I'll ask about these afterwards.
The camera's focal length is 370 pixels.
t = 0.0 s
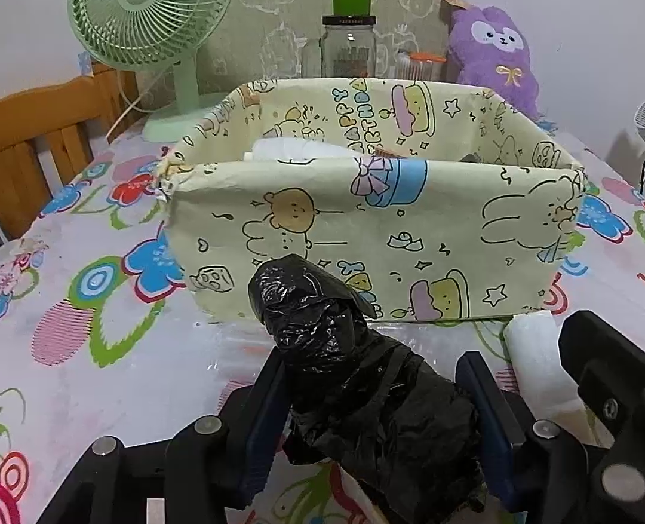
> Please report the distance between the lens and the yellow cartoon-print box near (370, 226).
15.3 cm
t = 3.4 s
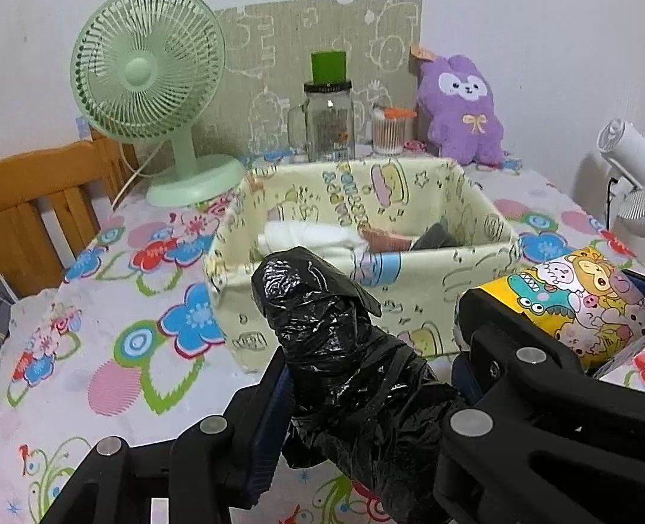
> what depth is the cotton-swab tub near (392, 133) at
59.1 cm
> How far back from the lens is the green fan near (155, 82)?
38.0 cm
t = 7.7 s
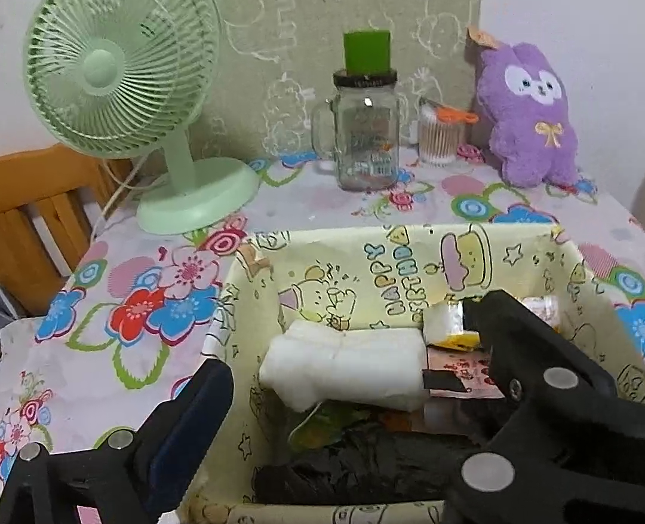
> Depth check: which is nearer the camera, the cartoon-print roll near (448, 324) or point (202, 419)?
Point (202, 419)
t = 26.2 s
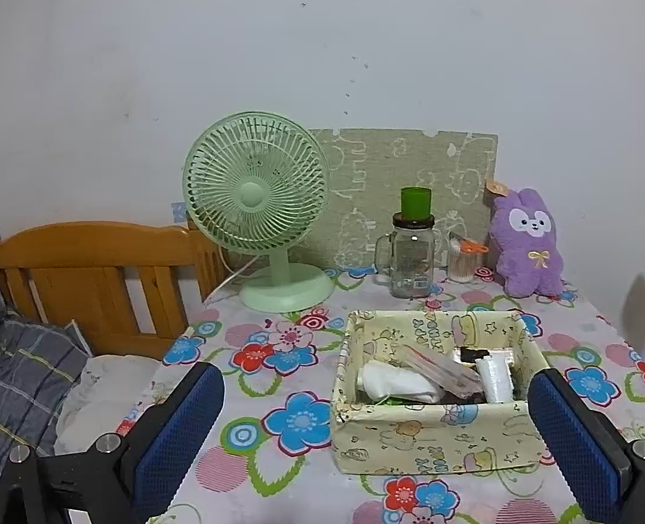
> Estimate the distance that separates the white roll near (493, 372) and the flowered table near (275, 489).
23.8 cm
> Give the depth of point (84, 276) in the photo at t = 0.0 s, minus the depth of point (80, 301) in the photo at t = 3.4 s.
-10.5 cm
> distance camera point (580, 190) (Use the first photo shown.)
13.2 cm
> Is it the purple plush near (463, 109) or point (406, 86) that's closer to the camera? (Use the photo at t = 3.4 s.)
The purple plush near (463, 109)
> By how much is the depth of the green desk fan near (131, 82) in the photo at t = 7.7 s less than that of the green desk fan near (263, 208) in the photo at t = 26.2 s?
24.1 cm
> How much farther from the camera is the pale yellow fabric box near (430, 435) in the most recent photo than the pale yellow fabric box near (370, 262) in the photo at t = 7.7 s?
5.6 cm
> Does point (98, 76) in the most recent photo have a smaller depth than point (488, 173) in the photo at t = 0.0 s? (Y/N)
N
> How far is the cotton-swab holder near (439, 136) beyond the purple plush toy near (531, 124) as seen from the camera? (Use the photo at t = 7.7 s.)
6.5 cm
